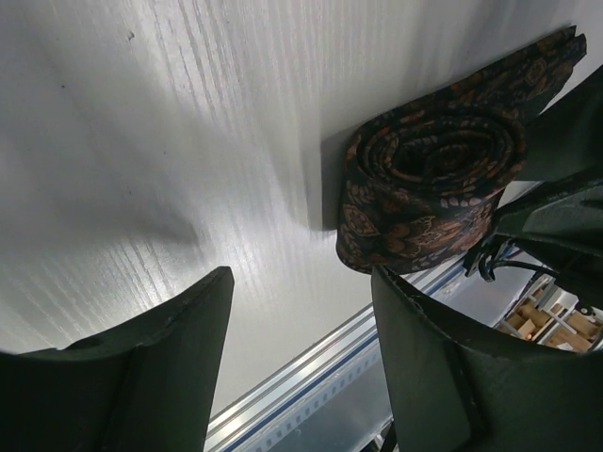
1. Compare the depth of point 468,258 and point 442,431. Which is farther?
Point 468,258.
2. Estimate the distance from the camera to point 51,290.
118 millimeters.
3. Estimate depth: point 122,244.
125 millimeters.
4. I need to know: is point 484,123 nearer the camera than point 166,325 is? (Y/N)
N.
5. What's the range from the camera to point 60,107?
92 millimeters.
6. How far apart are point 484,123 and point 166,325 in real space, point to point?
156 millimeters.
